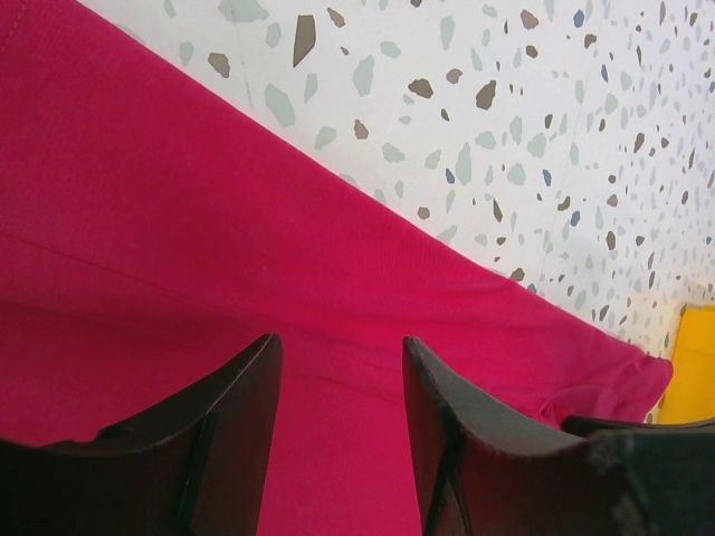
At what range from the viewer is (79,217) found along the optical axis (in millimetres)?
163

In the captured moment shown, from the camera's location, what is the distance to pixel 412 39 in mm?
249

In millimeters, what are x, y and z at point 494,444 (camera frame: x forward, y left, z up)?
(62, -18, -25)

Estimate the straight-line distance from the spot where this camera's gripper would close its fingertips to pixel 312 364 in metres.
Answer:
0.090

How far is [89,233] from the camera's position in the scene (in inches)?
6.53

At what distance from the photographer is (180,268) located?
0.187 m

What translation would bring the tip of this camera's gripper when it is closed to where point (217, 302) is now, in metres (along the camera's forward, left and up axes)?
(0.050, 0.059, 0.011)

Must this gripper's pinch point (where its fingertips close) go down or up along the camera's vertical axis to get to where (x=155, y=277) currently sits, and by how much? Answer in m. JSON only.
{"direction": "up", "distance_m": 0.022}

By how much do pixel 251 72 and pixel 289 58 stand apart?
21 millimetres

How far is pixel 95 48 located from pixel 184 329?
0.376 ft

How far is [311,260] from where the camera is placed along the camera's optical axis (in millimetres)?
225

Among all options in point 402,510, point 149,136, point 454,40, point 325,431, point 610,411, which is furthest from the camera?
point 610,411

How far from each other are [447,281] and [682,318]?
44.2cm

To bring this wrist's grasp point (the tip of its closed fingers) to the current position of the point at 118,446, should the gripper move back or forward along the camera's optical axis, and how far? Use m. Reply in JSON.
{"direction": "back", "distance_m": 0.089}

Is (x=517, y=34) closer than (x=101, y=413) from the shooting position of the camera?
No

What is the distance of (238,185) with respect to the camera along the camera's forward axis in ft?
0.649

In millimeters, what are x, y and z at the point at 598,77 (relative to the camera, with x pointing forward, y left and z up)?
(366, -198, 165)

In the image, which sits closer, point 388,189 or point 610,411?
point 388,189

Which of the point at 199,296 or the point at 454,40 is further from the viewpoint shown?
the point at 454,40

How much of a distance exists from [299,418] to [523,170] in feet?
0.769

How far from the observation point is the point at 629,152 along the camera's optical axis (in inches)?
16.30

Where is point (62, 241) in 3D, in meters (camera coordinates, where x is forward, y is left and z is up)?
(0.160, 0.113, 0.011)

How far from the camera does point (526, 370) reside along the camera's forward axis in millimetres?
342

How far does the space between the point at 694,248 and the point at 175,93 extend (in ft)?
2.020

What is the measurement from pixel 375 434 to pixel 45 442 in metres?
0.167

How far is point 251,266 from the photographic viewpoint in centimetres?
20.7

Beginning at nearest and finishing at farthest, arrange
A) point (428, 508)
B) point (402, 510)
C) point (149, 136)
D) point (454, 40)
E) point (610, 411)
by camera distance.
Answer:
point (428, 508)
point (149, 136)
point (454, 40)
point (402, 510)
point (610, 411)
